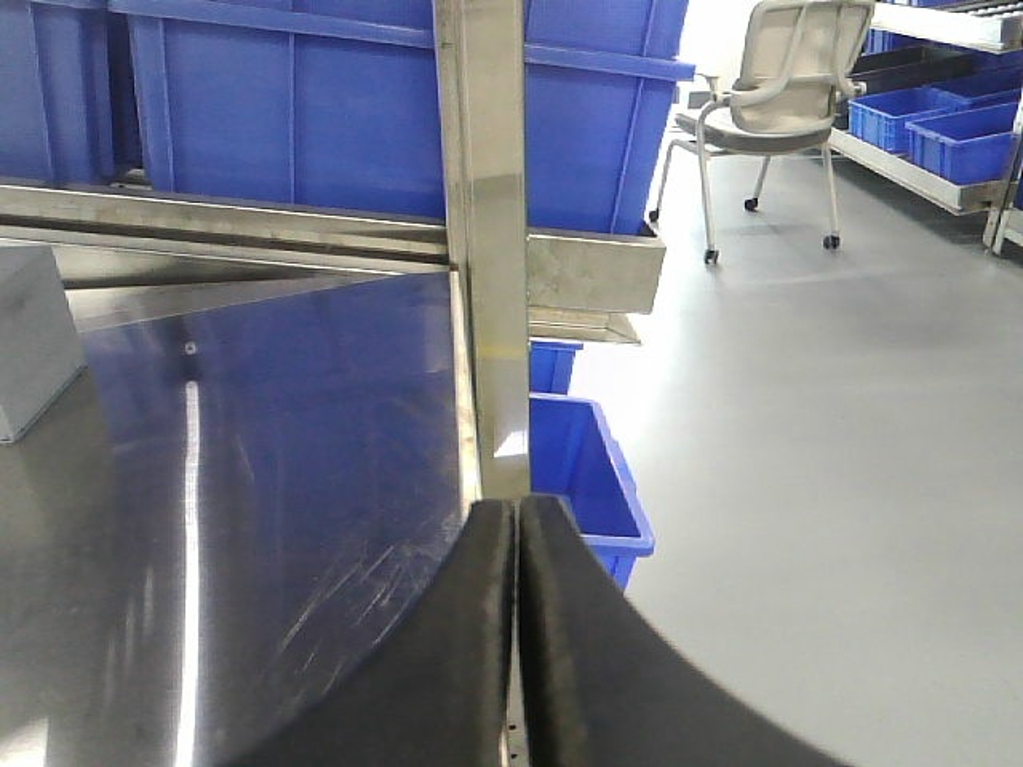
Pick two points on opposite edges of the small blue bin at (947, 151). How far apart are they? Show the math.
Actual size ≈ 36.9 cm
Edge pixels: (911, 158), (1010, 140)
Size in the image = sqrt((1010 - 911)^2 + (158 - 140)^2) = 101 px
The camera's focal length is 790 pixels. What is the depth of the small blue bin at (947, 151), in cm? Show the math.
Depth = focal length * actual size / size in the image = 790 * 36.9 / 101 = 288.6 cm
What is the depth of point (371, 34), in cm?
63.6
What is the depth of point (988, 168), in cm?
284.4
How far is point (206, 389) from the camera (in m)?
0.472
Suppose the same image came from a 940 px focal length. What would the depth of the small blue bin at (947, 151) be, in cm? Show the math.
Depth = focal length * actual size / size in the image = 940 * 36.9 / 101 = 343.4 cm
